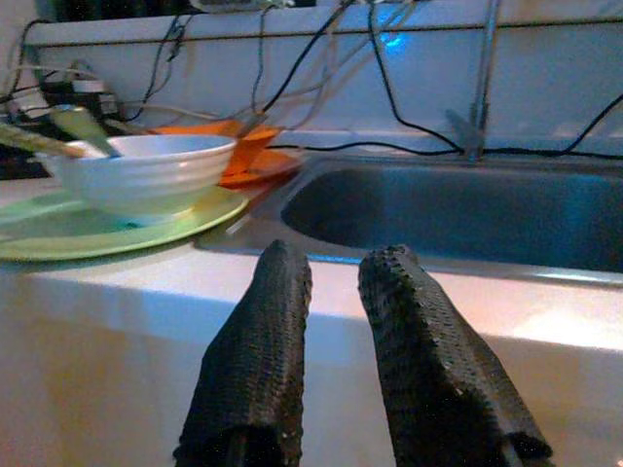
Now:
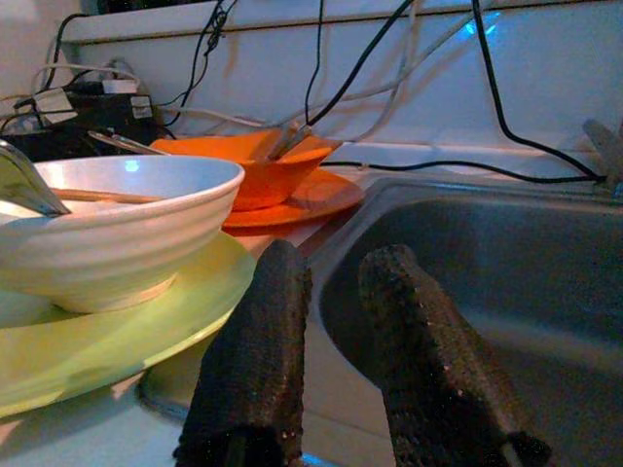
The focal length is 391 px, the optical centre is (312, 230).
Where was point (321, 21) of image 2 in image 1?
[262, 35]
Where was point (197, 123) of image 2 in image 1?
[157, 117]
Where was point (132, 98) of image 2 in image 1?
[100, 96]
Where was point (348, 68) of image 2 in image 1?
[285, 72]
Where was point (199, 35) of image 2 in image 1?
[158, 43]
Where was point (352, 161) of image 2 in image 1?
[291, 144]
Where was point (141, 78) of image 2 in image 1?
[104, 79]
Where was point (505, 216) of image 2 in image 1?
[401, 177]
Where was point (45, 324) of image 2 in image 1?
[119, 228]
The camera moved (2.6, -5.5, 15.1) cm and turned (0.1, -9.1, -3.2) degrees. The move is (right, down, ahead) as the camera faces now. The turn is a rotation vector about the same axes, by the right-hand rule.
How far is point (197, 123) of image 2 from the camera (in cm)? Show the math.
Match in image 1: (157, 117)
Lens distortion: small
Without the rotation = (157, 117) rotated by (-0.1, 9.1, 3.2) degrees = (231, 117)
Parallax in x = 231 - 197 = 34 px
Pixels from centre = 231 - 312 = -81 px
Depth = (focal length · move right - pixels from centre · move ahead) / parallax = (391 · 2.6 - (-81) · 15.1) / 34 = (1016.6 - (-1223.1)) / 34 = 2239.7 / 34 = 65.9 cm
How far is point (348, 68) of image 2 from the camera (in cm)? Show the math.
Match in image 1: (285, 72)
Lens distortion: small
Without the rotation = (285, 72) rotated by (-0.1, 9.1, 3.2) degrees = (356, 73)
Parallax in x = 356 - 348 = 8 px, too small to triangulate
Estimated depth ≈ 51.2 cm
